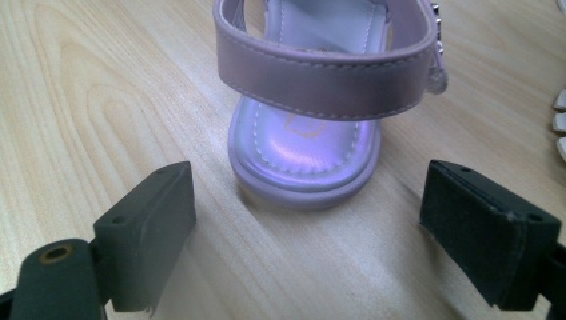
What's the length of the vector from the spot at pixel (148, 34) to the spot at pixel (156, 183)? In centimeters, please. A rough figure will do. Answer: 11
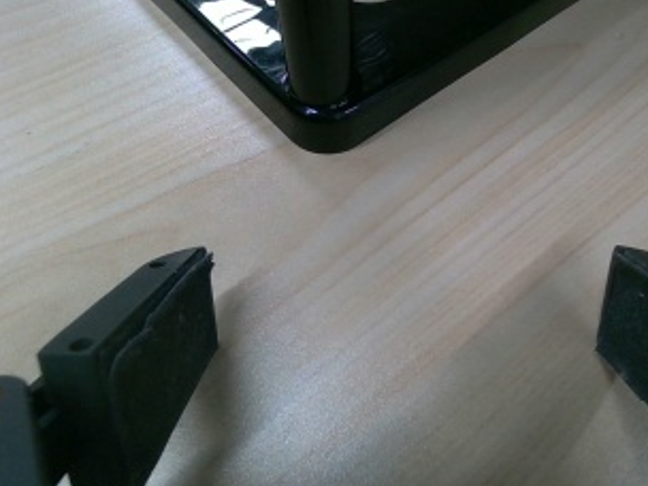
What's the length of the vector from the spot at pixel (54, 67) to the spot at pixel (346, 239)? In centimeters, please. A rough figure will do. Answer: 11
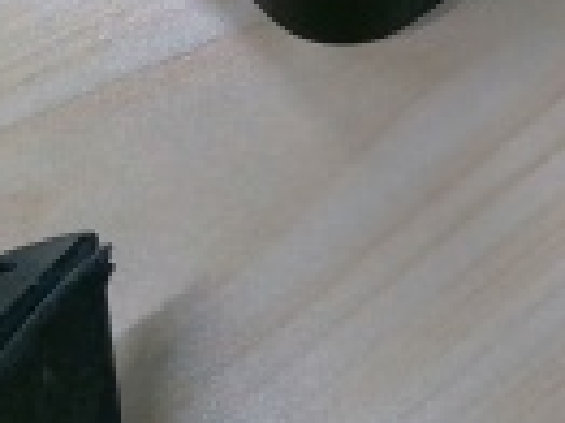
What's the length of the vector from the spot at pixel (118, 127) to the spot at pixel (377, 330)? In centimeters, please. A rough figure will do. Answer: 4
